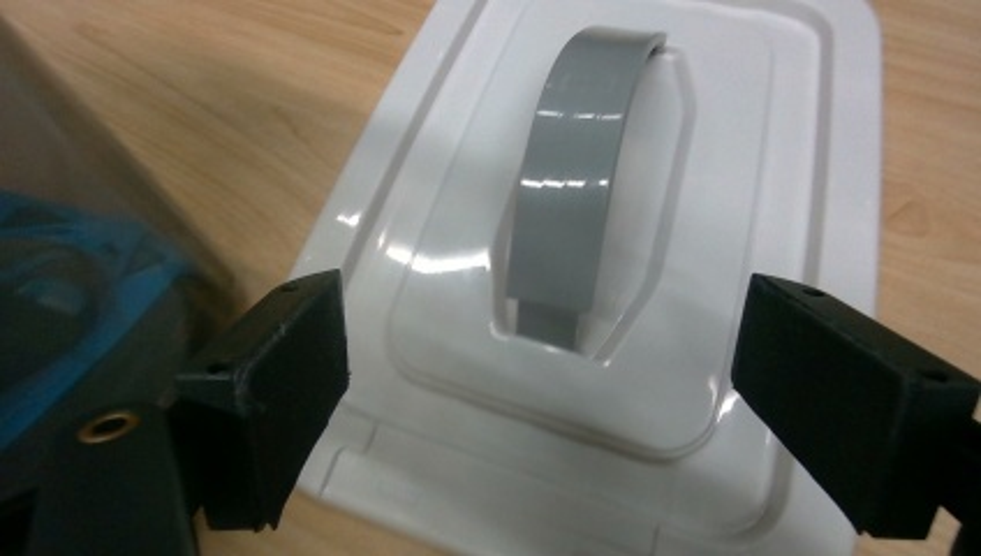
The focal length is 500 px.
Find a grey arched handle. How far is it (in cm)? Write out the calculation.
Position in the image: (584, 103)
Opposite edges: (523, 165), (610, 189)
Apparent size = sqrt((610 - 523)**2 + (189 - 165)**2) = 90 px
Real size ~ 2.3 cm
Distance from the camera = focal length * real size / apparent size = 500 * 2.3 / 90 = 12.8 cm
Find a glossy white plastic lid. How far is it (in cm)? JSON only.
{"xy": [519, 445], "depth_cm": 14.5}
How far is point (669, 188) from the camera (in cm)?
17.6
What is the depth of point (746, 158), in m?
0.179
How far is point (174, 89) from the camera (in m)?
0.210
